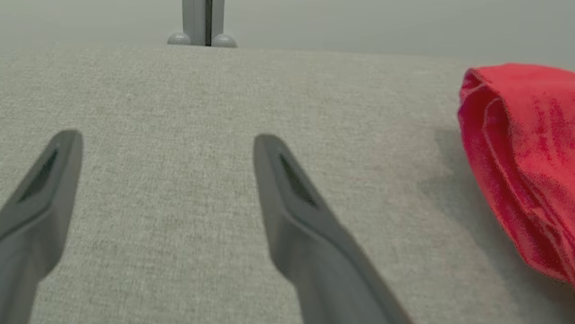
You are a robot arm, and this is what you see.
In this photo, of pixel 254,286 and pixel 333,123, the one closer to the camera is pixel 254,286.
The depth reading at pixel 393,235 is 23 cm.
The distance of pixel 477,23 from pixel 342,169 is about 52 cm.
